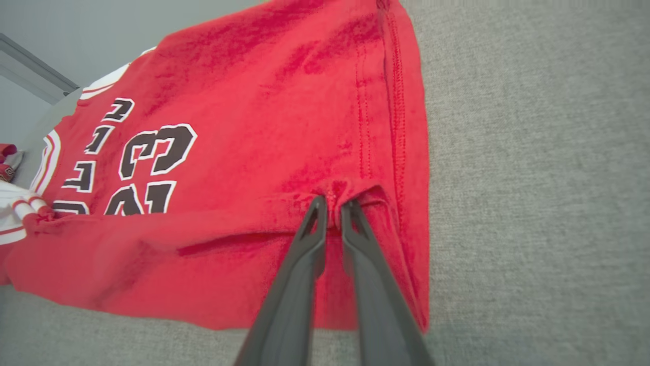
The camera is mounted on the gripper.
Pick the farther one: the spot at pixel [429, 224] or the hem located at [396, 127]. It's the hem located at [396, 127].
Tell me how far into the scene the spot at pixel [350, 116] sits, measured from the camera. Close to 143 millimetres.
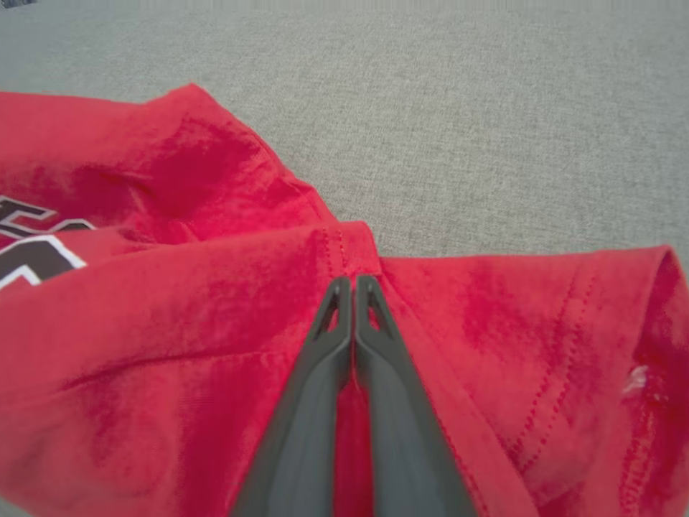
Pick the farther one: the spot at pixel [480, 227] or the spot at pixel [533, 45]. It's the spot at pixel [533, 45].
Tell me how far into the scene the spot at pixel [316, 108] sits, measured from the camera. Close to 196 millimetres.
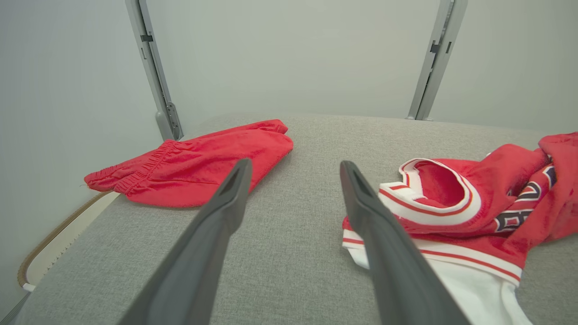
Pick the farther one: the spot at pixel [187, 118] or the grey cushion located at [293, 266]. It's the spot at pixel [187, 118].
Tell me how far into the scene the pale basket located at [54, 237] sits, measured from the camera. Close to 469 millimetres.
